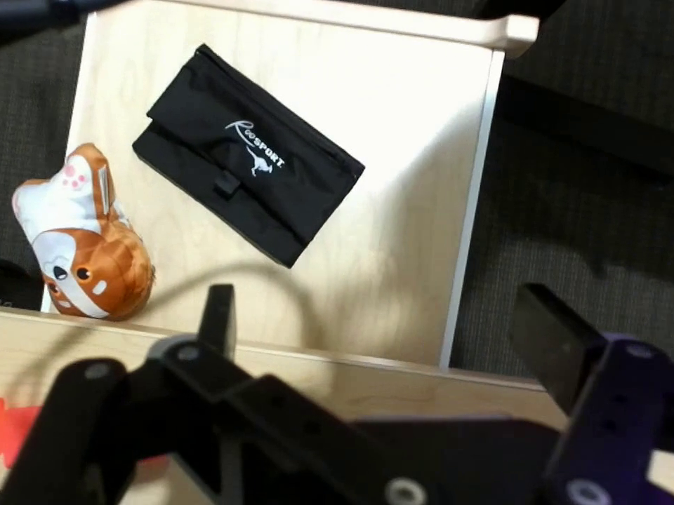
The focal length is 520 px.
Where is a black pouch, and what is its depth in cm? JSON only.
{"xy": [226, 141], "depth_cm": 41.2}
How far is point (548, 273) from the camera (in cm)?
108.9
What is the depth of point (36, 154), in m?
1.155
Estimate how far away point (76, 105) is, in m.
0.440
